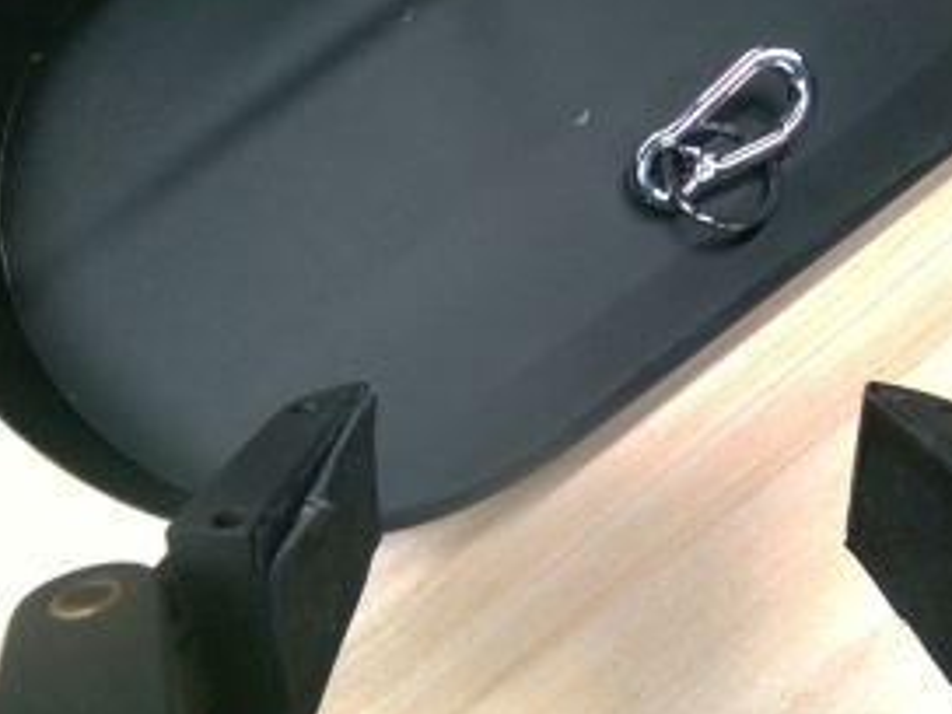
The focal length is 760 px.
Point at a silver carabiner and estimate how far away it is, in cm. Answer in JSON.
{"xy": [768, 61], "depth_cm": 18.4}
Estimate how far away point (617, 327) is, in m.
0.179
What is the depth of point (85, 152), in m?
0.170
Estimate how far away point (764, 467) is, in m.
0.179
